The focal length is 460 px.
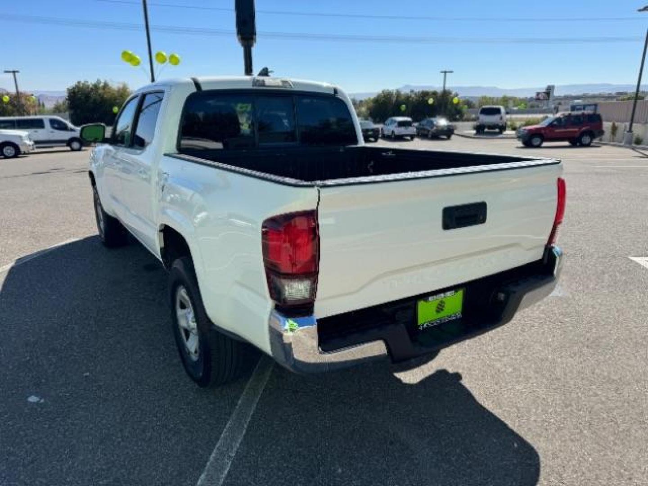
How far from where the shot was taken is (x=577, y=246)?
6230 mm

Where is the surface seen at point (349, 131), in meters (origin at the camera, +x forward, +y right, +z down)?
(4.49, 0.25, -1.08)

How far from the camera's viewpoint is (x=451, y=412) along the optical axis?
2805 mm

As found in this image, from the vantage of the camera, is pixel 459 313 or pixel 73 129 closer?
pixel 459 313

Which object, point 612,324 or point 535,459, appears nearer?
point 535,459

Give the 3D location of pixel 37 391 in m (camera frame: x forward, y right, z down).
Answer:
(3.04, -1.89, 0.98)

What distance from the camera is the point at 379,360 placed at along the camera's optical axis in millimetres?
2268

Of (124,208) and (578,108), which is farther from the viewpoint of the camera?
(578,108)

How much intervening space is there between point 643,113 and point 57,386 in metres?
36.4

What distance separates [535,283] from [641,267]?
351 cm

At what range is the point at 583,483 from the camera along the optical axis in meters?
2.26

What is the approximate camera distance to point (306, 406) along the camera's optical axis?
2.89 m

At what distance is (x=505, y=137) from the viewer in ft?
115

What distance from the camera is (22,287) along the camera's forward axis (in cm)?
490

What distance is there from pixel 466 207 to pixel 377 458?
140 cm

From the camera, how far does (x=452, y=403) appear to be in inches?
114

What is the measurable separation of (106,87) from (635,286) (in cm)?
4465

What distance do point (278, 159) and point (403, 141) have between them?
30466 mm

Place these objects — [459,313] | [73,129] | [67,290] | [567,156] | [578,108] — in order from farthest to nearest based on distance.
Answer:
1. [578,108]
2. [73,129]
3. [567,156]
4. [67,290]
5. [459,313]

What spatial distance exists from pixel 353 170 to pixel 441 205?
2126 mm

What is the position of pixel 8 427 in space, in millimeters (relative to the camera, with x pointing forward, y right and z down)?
(2693, -1842, 1075)

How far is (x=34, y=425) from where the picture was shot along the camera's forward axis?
270cm

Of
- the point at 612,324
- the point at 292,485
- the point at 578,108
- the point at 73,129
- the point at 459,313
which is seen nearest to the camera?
the point at 292,485
